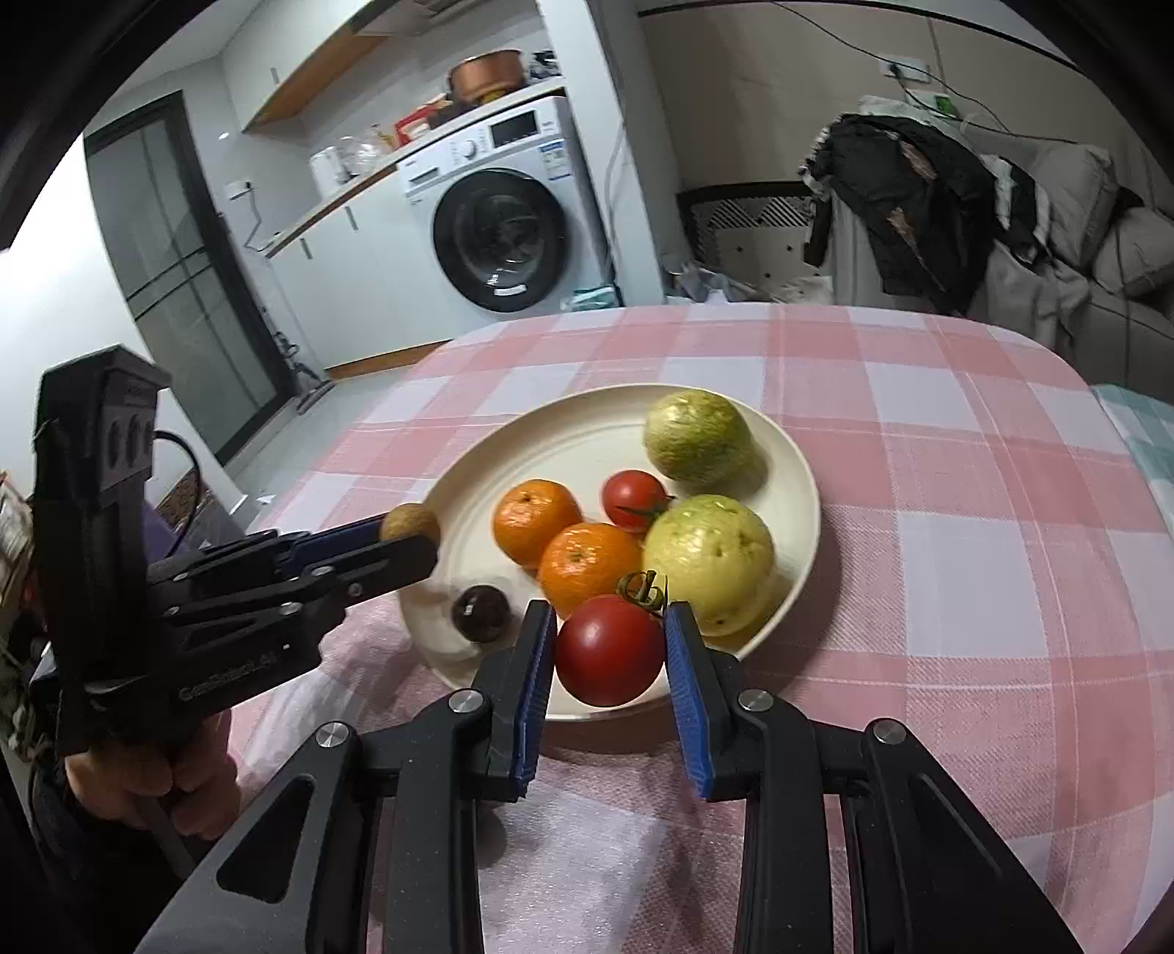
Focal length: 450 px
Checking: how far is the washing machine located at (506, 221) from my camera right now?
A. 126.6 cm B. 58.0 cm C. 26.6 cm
A
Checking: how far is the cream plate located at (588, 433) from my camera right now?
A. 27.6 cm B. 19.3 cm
A
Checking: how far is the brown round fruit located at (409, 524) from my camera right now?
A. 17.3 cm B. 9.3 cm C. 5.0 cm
A
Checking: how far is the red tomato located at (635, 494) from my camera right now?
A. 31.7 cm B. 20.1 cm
B
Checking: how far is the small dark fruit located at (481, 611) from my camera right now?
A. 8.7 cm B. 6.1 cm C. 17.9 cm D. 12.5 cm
C
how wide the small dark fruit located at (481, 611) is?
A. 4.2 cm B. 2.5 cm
B
